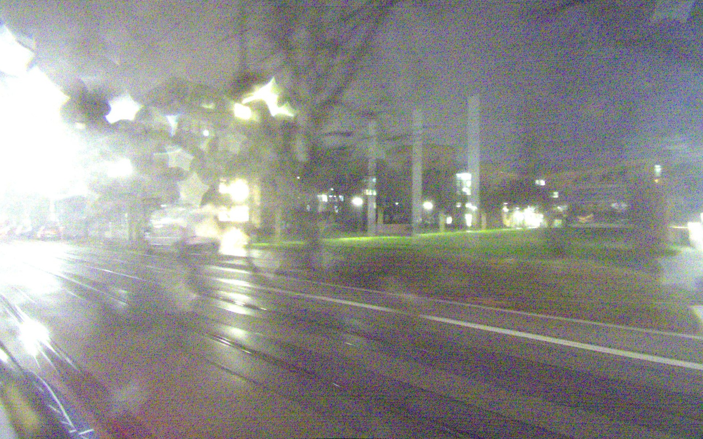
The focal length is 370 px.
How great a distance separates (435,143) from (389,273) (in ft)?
24.2

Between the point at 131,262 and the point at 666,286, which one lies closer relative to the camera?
the point at 666,286

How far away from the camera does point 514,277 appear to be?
8056 millimetres

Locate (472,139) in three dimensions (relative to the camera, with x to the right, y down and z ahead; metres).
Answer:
(6.61, -4.00, 19.17)

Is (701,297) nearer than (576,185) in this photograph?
Yes

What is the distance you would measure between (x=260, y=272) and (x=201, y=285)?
6239 mm

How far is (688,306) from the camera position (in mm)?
6075

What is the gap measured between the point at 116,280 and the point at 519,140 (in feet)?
93.1

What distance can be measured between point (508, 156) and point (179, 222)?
2217 centimetres

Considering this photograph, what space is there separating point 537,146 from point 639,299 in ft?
73.4

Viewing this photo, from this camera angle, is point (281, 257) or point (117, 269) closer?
point (117, 269)

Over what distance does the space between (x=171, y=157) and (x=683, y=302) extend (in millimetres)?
55432

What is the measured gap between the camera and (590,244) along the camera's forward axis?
20.4 m

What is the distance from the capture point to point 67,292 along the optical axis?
8.48 m

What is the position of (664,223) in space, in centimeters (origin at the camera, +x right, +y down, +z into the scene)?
(897, 15, 1030)

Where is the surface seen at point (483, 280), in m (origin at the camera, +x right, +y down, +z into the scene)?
(3.16, 1.38, 8.39)

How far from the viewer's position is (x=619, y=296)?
257 inches

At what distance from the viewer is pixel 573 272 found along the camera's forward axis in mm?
7412

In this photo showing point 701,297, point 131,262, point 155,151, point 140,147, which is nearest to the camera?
point 701,297

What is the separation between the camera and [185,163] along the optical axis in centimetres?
5086

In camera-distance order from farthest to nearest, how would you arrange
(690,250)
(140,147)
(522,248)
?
1. (140,147)
2. (522,248)
3. (690,250)

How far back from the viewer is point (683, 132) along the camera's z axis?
12.4 metres

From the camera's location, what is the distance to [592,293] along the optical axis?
22.6 ft
